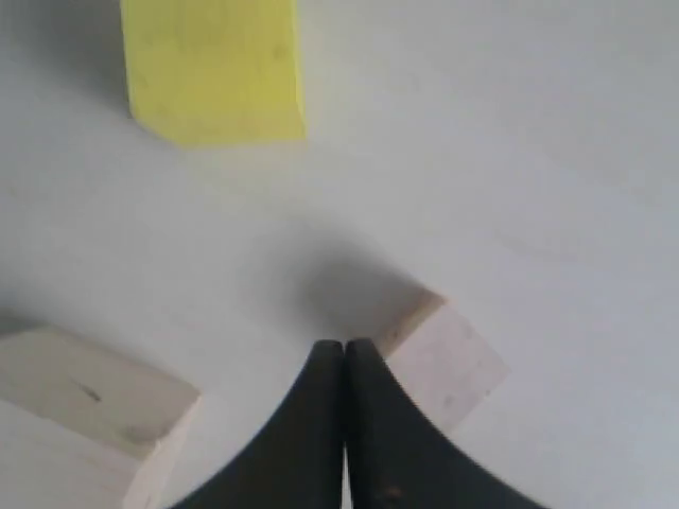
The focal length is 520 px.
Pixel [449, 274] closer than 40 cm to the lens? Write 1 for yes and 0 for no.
1
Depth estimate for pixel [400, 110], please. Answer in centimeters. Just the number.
24.6
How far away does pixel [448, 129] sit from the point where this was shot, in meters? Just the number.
0.247
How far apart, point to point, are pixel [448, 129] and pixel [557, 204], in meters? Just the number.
0.063
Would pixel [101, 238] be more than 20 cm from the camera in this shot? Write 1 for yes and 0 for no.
1
